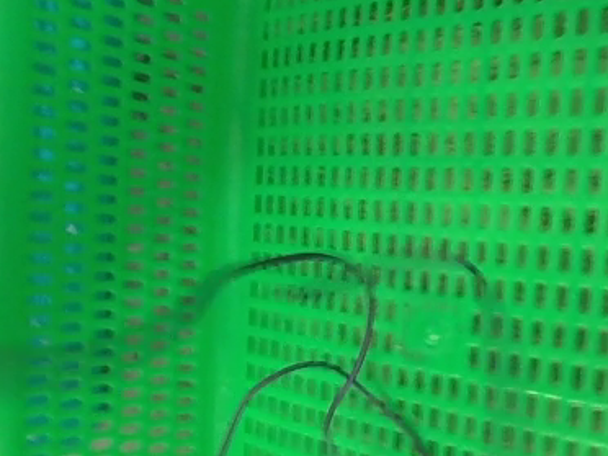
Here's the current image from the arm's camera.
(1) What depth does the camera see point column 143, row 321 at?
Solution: Depth: 25.6 centimeters.
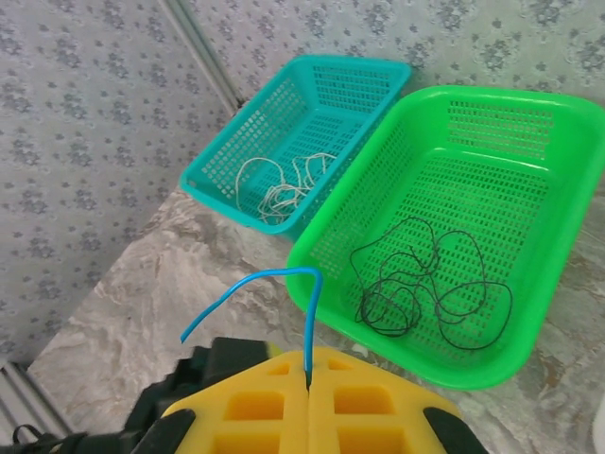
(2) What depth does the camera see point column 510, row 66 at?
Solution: Depth: 52.1 centimeters.
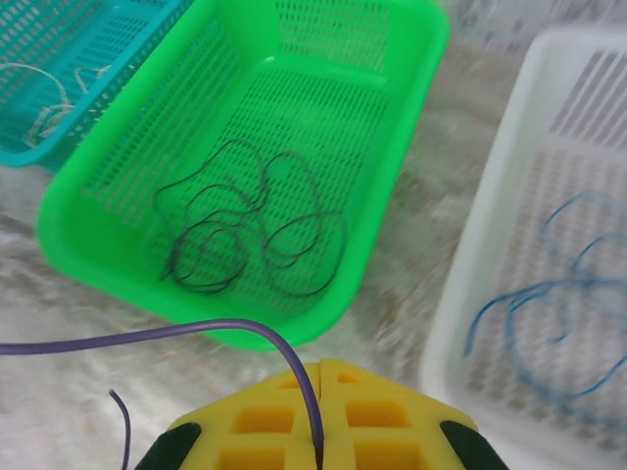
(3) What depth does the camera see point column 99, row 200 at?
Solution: Depth: 33.7 centimeters.
